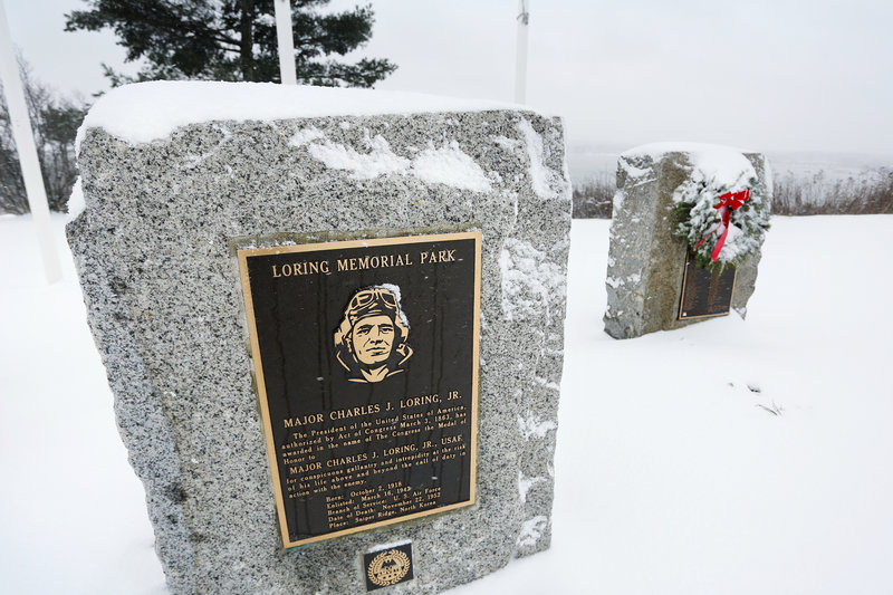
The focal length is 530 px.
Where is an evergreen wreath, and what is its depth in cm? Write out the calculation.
Position in the image: (710, 219)
Edges: (673, 203), (765, 231)
Size in pixels = sqrt((765 - 673)^2 + (231 - 203)^2) = 96 px
Physical size: about 51.7 cm
Distance = focal length * physical size / size in pixels = 530 * 51.7 / 96 = 285.4 cm
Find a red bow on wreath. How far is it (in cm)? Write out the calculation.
Position in the image: (725, 216)
Edges: (713, 261), (742, 190)
Size in pixels = sqrt((742 - 713)^2 + (261 - 190)^2) = 77 px
Physical size: about 41.4 cm
Distance = focal length * physical size / size in pixels = 530 * 41.4 / 77 = 285.0 cm
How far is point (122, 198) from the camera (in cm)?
101.9
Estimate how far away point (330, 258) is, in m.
1.14
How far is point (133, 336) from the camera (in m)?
1.10
